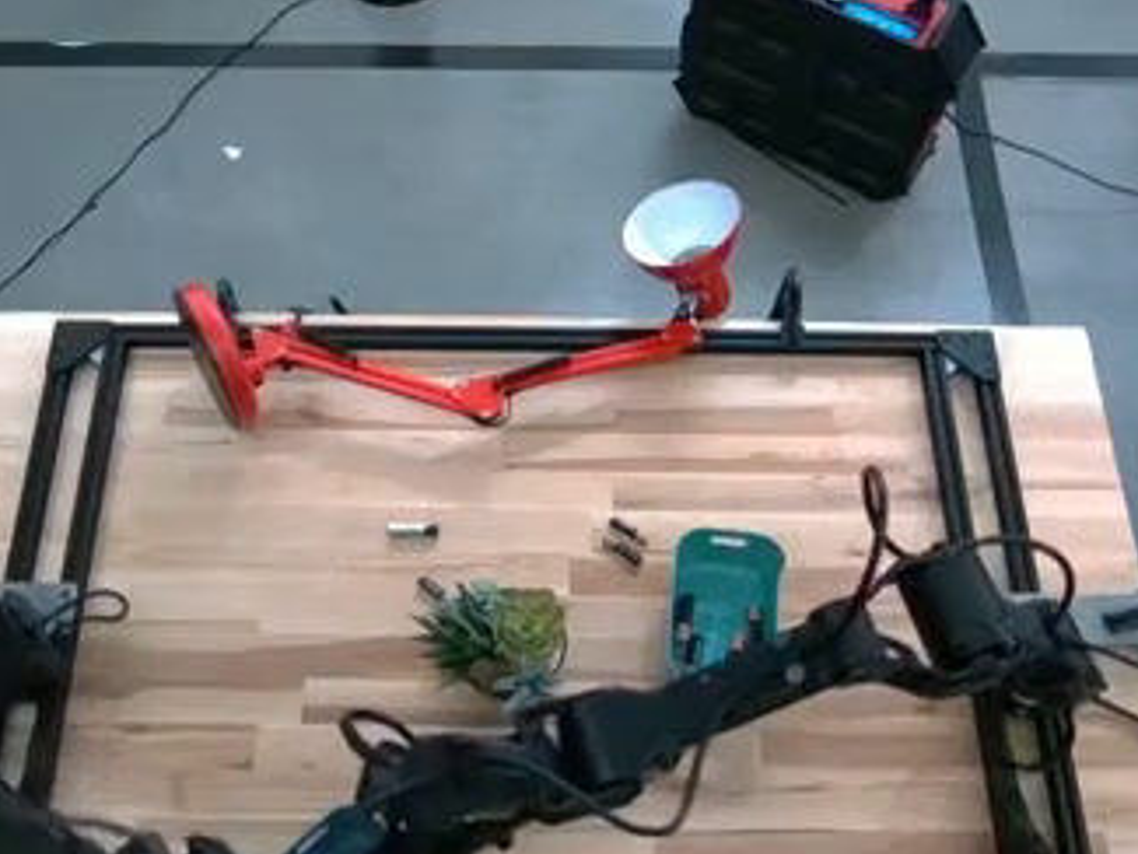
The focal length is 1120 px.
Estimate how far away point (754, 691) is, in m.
0.711
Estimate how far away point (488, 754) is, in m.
0.715
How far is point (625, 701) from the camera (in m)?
0.752
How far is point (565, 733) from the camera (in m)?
0.769
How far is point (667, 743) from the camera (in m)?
0.734
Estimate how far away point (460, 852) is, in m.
0.812
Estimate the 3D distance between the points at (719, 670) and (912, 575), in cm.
14.3
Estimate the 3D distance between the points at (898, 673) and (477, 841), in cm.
31.7
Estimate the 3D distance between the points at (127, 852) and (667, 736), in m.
0.425
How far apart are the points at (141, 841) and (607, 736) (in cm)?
37.3
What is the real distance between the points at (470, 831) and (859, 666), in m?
0.301
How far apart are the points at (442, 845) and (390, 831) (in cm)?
5.0
